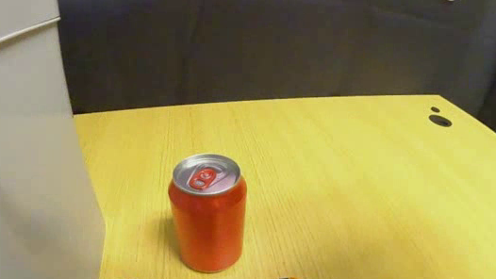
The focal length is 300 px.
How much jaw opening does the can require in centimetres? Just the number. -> 5.8
